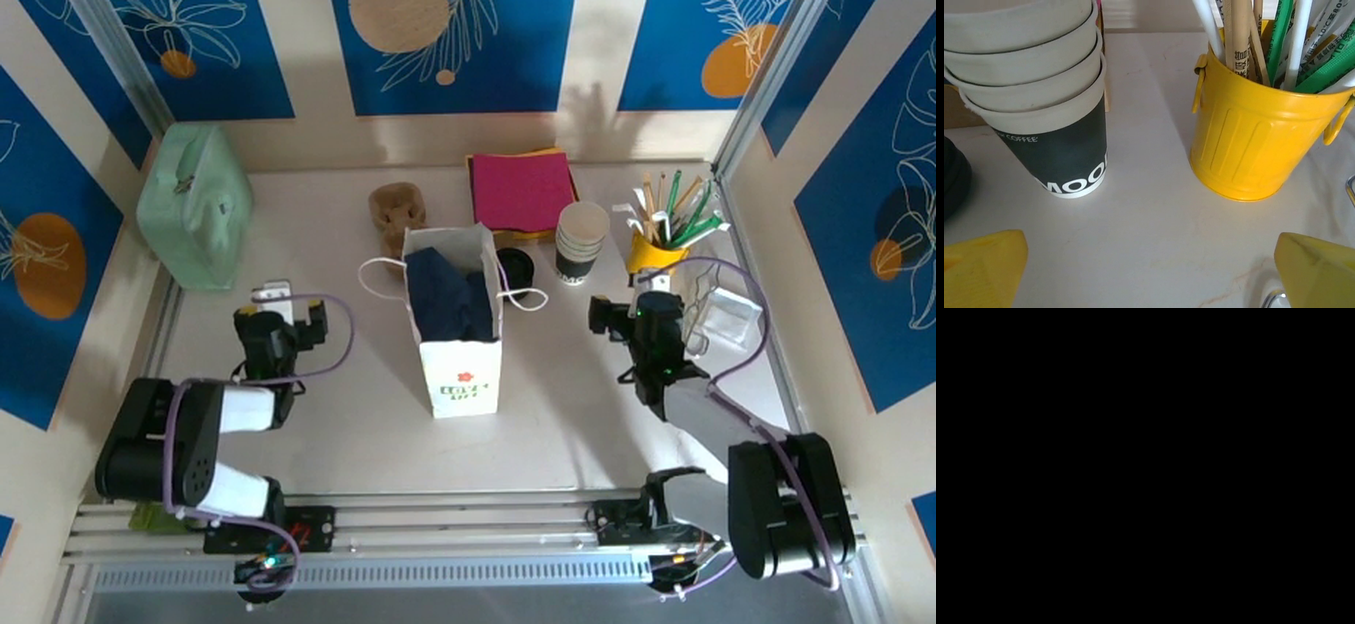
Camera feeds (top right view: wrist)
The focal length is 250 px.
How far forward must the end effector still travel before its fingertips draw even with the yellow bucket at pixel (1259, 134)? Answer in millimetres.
About 79 mm

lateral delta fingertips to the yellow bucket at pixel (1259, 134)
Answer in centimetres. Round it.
7 cm right

